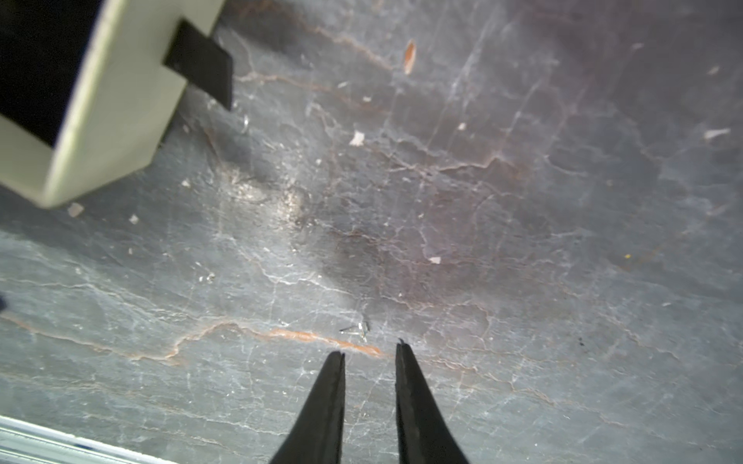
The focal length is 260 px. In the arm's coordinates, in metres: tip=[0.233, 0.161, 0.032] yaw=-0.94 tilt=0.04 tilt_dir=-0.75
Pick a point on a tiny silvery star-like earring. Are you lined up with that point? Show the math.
Tiny silvery star-like earring: pixel (359, 329)
Going straight down, the gripper lands at: (365, 320)
Gap right in the image ≈ -0.003 m
Gap up in the image ≈ -0.005 m
Image right, in the arm's axes = (cos(yaw), sin(yaw)) = (cos(-0.94), sin(-0.94)) = (0.590, -0.808)
Image up, in the arm's axes = (-sin(yaw), cos(yaw)) = (0.808, 0.590)
Move = gap right × image right + gap up × image up = -0.003 × (0.590, -0.808) + (-0.005) × (0.808, 0.590) = (-0.006, -0.001) m
Goal = tip + move = (0.233, 0.161) + (-0.006, -0.001) = (0.227, 0.160) m
Length of the move = √((-0.006)² + (-0.001)²) = 0.006 m
Lined up (within 0.02 m)? 0.006 < 0.02, so yes
